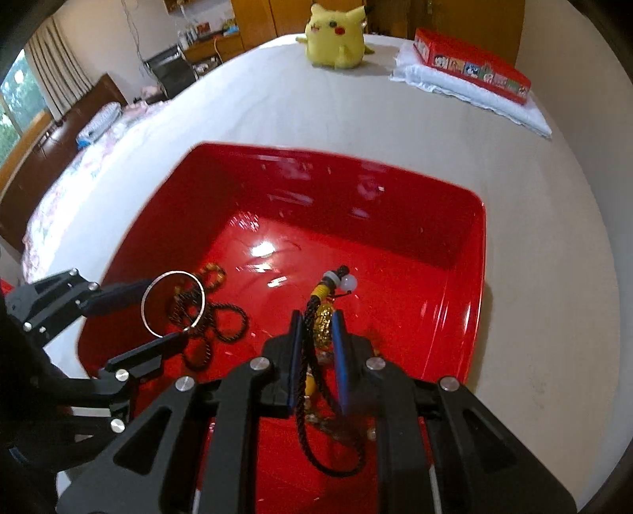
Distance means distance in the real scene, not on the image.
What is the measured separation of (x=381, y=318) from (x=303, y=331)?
8.6 cm

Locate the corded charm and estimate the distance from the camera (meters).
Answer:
(323, 320), 0.121 meters

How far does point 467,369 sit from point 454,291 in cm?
7.5

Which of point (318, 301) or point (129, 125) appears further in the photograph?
point (129, 125)

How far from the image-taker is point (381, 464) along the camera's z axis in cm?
4.3

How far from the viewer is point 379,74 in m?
0.37

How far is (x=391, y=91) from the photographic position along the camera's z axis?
1.073ft

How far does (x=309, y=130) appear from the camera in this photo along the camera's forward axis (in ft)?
0.93

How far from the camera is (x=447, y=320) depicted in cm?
14.8

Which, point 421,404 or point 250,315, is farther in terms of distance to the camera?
point 250,315

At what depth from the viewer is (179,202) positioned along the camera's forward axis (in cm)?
19.6

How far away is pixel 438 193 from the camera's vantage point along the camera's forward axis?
14.5cm

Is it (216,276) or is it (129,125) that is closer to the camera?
(216,276)

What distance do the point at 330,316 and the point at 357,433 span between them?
8.9 cm

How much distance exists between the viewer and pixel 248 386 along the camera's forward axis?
6.7cm

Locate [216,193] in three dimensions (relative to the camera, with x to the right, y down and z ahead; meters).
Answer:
(-0.104, -0.068, 0.229)

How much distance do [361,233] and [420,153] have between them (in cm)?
14.0

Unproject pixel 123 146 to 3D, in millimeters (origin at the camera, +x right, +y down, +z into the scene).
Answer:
(-456, -265, 386)
